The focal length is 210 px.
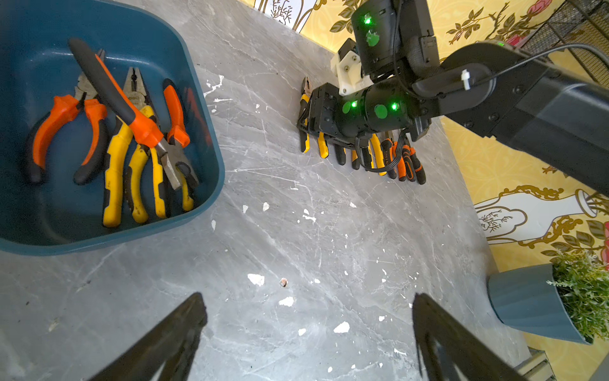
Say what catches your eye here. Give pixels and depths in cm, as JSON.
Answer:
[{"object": "box", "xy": [141, 33], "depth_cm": 25.9}]

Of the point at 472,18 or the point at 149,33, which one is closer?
the point at 149,33

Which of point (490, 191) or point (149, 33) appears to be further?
point (490, 191)

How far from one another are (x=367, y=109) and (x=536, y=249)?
674 mm

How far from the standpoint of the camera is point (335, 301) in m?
0.301

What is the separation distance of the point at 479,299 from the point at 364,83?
1.683 ft

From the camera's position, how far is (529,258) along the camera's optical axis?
0.574m

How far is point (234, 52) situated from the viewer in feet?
1.266

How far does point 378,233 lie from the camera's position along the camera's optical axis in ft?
1.291

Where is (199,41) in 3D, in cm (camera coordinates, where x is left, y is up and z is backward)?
(18.0, 22.3, -35.5)

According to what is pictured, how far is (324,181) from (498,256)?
0.624 meters

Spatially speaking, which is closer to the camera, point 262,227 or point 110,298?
point 110,298

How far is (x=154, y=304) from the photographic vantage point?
0.678 ft

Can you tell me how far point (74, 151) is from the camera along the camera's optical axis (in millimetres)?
215

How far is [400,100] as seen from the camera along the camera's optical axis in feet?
0.776

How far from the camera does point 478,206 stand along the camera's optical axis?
0.683m

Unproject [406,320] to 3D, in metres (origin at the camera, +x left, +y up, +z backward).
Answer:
(-0.165, -0.210, -0.349)

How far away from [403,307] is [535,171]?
573mm
